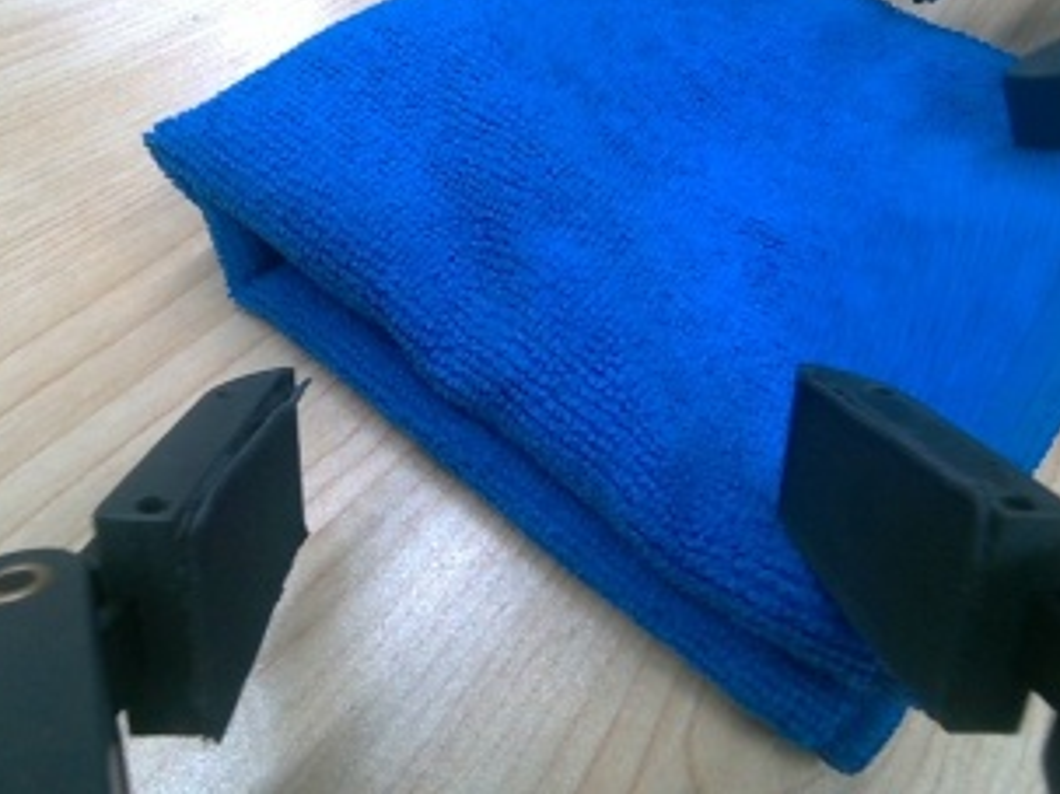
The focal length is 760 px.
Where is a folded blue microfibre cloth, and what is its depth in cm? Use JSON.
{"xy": [704, 253], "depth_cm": 12.3}
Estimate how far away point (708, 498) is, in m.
0.09
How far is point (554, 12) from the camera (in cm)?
14.6
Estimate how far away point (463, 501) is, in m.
0.12
